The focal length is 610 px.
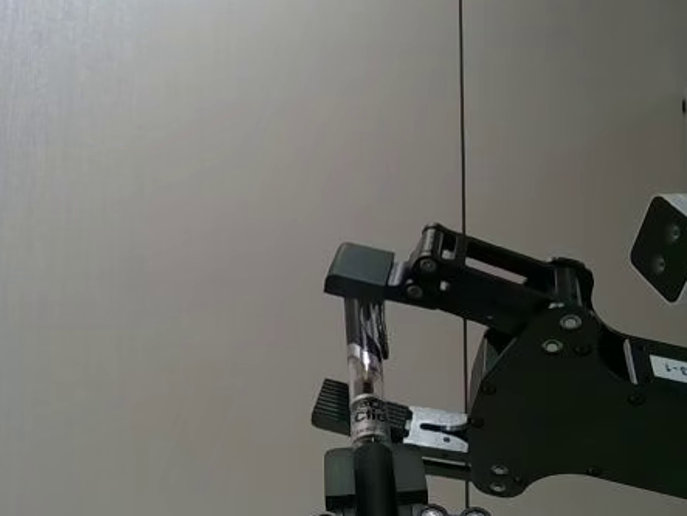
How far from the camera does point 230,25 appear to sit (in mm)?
478

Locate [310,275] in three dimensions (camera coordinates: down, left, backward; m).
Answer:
(0.014, 0.026, -0.494)

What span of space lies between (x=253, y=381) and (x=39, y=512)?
16.1 cm

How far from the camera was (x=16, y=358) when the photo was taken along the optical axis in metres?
0.376

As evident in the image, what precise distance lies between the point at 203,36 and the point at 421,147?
22.0 centimetres

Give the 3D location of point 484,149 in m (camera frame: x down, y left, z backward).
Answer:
(-0.110, -0.144, -0.620)

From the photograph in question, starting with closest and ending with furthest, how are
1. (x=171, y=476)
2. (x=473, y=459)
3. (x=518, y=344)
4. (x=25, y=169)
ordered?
(x=518, y=344) < (x=473, y=459) < (x=25, y=169) < (x=171, y=476)

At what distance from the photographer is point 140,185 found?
42.6 cm

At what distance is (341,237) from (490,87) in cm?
24.9

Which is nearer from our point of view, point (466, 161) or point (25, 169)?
point (25, 169)

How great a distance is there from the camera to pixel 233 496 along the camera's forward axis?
1.478ft

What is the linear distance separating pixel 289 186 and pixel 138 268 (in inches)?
5.40

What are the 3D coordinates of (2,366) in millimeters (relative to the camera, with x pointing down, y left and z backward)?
(66, 208, -371)

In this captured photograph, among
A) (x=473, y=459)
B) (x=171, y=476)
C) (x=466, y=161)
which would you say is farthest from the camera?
(x=466, y=161)

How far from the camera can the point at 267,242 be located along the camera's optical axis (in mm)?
475

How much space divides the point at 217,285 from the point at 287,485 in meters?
0.167

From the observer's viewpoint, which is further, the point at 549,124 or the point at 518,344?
the point at 549,124

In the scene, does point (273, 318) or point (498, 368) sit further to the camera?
point (273, 318)

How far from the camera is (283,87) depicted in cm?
49.8

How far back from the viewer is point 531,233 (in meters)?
0.651

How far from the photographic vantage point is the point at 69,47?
0.410 metres

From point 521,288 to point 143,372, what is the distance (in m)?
0.313

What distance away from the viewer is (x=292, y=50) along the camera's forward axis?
507 millimetres
